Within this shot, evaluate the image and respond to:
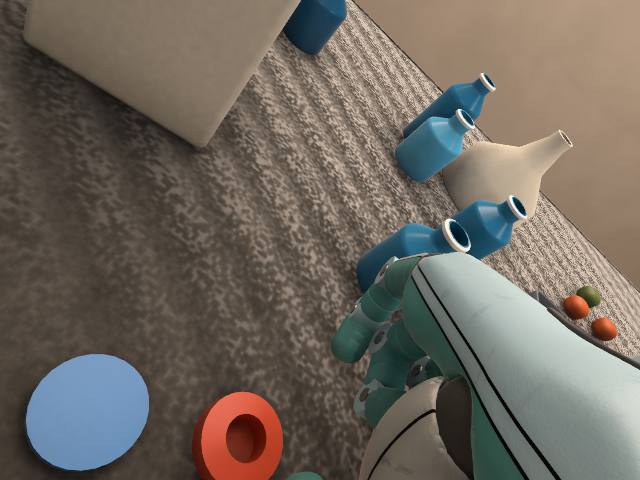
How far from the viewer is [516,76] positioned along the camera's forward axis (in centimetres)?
182.6

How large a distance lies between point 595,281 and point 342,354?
605 mm

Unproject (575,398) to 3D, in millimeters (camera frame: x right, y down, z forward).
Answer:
(43, 27, 70)

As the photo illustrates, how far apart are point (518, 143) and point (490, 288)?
2.160 metres

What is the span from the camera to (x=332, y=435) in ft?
0.729

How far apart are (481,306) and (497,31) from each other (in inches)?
78.58

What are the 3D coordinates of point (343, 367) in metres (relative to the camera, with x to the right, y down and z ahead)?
(0.014, 0.077, 0.250)

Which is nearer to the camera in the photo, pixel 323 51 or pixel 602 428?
pixel 602 428

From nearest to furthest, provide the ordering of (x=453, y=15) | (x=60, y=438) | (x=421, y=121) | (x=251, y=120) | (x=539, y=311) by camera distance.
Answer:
(x=539, y=311) → (x=60, y=438) → (x=251, y=120) → (x=421, y=121) → (x=453, y=15)

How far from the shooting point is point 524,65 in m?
1.791

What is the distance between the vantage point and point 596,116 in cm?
183.4

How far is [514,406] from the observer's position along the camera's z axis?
76 mm

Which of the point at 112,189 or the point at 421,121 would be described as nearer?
the point at 112,189

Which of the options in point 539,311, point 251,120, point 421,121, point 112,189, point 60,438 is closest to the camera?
point 539,311

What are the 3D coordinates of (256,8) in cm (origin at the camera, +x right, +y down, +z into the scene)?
(-3.0, -11.0, 19.7)

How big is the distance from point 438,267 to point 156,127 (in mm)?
203

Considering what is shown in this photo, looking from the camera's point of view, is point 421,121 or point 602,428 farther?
point 421,121

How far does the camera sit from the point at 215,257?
23.3cm

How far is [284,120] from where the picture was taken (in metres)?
0.341

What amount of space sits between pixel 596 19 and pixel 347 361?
79.10 inches

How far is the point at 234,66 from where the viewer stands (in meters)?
0.219

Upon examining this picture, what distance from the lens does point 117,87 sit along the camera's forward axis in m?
0.237
